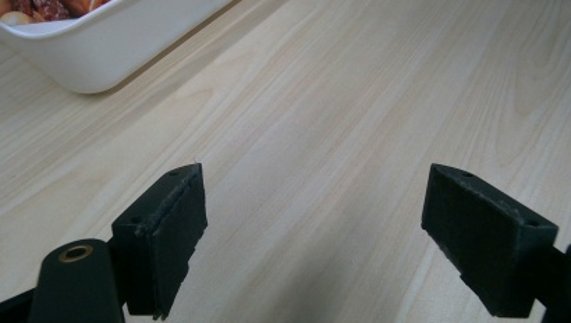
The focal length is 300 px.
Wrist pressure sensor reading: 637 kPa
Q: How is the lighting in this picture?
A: The light is soft and fairly even, with a faint shadow near the bottom middle.
Q: Checking: how far is the bin near column 112, row 45 from my camera right now?
A: 174 millimetres.
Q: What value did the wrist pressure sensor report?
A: The wrist pressure sensor reported 637 kPa.
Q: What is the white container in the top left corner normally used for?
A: Holding or storing things
Q: At what distance from the camera does point column 550, row 230 appear?
A: 63 millimetres.
Q: Range to point column 300, row 70?
A: 202 millimetres.
Q: How big is the depth gap between point column 64, row 152 and point column 353, row 280?
A: 33 millimetres.
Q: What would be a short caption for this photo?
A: Open black gripper over a wood-grain surface
